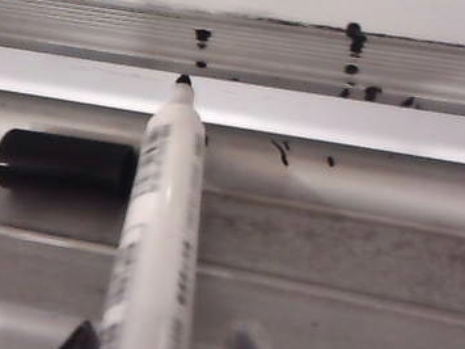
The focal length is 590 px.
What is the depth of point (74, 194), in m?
0.15
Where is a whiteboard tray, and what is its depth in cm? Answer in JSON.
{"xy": [415, 232], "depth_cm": 13.9}
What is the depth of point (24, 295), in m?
0.13
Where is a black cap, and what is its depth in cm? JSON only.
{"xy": [64, 159], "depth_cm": 14.7}
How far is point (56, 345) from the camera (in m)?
0.12
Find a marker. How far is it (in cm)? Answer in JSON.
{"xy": [156, 251], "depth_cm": 9.6}
